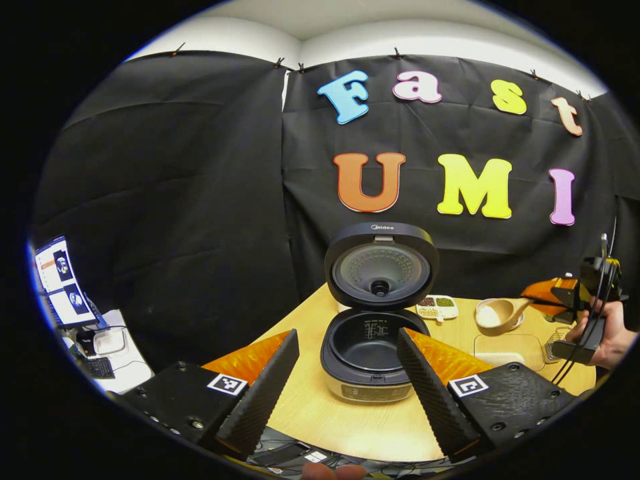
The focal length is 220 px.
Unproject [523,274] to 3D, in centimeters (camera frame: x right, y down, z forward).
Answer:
(86.8, 17.1, 59.2)

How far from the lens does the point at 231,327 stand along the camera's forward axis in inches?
33.77

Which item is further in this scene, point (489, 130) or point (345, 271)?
point (489, 130)

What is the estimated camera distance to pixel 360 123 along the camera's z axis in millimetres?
810

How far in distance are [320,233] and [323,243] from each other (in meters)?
0.06

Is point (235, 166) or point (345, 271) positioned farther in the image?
point (235, 166)

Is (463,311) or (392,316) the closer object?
(392,316)

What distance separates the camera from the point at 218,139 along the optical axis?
69.8 centimetres

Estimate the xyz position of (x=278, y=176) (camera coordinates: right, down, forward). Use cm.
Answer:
(-20.8, -34.3, 97.1)

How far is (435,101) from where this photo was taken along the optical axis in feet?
2.09

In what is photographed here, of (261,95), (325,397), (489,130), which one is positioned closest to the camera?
(325,397)

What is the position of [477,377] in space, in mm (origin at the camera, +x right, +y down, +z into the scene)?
(63, 68, 53)

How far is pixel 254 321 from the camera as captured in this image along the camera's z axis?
0.95m

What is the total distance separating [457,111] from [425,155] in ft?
0.99

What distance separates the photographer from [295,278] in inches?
44.59

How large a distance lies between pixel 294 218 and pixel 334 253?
0.70 metres

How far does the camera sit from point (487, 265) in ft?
2.24

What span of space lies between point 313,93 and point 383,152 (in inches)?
21.37

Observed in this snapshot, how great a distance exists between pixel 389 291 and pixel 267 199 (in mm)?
731

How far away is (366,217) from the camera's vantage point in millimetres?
897

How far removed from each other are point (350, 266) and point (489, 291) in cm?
75.1

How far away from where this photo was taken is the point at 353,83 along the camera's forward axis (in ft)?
2.50

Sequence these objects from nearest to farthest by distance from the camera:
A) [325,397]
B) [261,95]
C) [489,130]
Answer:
[325,397] < [489,130] < [261,95]
